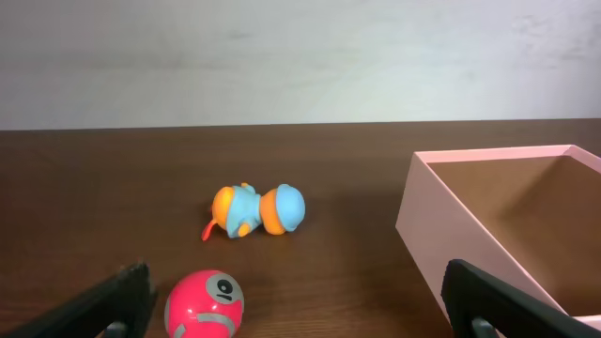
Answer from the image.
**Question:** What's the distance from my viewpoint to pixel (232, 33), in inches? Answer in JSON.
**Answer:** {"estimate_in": 21.1}

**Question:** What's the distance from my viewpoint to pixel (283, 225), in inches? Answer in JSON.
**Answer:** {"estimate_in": 13.1}

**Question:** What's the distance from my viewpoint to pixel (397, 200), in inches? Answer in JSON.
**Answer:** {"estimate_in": 16.2}

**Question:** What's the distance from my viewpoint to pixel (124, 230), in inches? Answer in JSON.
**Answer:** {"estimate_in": 13.9}

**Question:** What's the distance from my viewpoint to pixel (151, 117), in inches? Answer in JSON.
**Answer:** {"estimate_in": 23.5}

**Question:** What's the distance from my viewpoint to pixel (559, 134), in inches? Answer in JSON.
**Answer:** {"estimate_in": 24.0}

